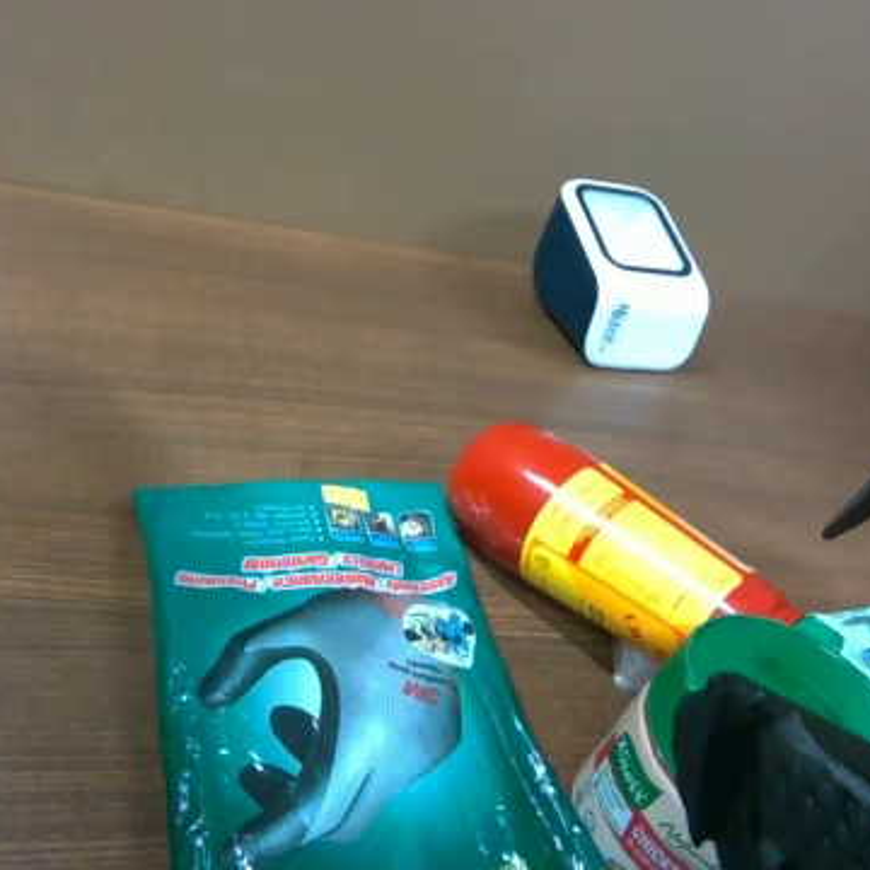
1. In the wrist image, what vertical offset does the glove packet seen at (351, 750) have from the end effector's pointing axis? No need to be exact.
5 in down
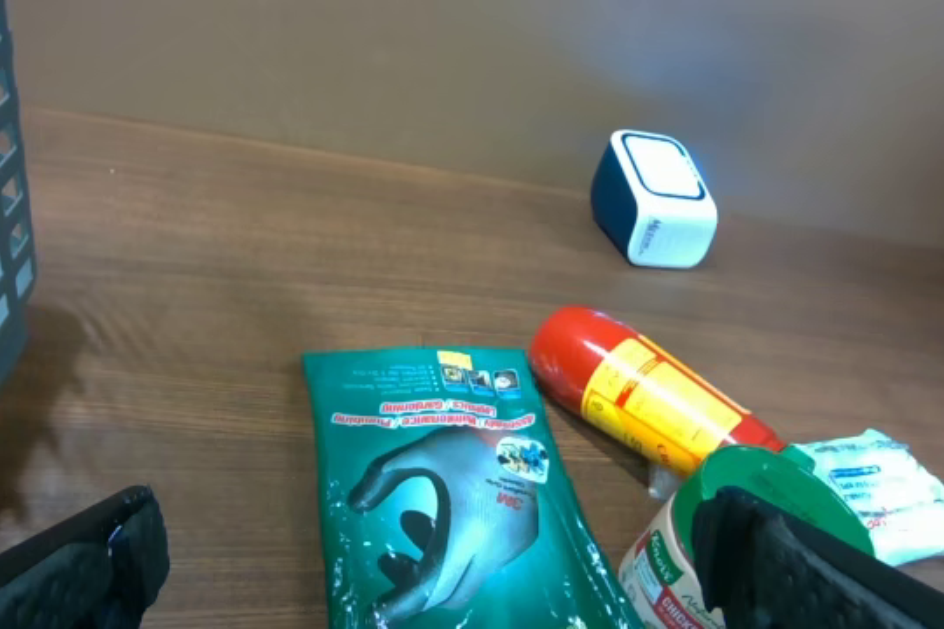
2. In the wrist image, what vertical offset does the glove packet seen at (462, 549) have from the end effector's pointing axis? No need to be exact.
5 in down
